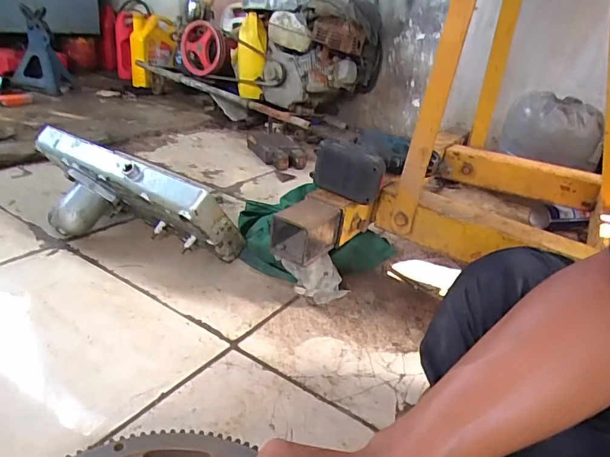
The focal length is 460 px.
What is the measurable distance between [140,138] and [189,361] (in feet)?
3.02

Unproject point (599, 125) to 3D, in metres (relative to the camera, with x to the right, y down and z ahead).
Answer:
(0.736, -0.258, 1.156)

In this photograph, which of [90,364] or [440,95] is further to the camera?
[440,95]

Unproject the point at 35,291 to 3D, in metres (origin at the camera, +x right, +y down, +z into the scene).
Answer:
(-0.393, 0.091, 0.674)

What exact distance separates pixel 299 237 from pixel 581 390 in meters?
0.45

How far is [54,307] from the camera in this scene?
64.9 centimetres

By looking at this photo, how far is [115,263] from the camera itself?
77.2 cm

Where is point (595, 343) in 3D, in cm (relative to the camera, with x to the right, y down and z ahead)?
(20.3, 8.0, 32.3)

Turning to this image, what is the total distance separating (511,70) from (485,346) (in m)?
1.18

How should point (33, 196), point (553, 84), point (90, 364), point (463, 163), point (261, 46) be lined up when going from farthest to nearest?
point (261, 46) > point (553, 84) > point (463, 163) > point (33, 196) > point (90, 364)

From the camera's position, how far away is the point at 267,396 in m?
0.56

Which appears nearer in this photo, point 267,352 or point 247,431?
point 247,431

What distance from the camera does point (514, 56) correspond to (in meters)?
1.27

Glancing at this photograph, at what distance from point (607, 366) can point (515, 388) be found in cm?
6.3

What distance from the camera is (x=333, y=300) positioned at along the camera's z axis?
75.0 centimetres

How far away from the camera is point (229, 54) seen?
1.55 meters

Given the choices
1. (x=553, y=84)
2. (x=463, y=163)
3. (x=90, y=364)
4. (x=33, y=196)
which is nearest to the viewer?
(x=90, y=364)

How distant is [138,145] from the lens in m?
1.31

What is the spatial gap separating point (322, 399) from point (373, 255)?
0.974 ft

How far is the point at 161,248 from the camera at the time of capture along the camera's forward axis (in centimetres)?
82.7

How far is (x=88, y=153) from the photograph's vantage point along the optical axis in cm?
78.6

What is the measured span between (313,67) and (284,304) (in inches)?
37.60

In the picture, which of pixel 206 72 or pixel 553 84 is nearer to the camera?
pixel 553 84
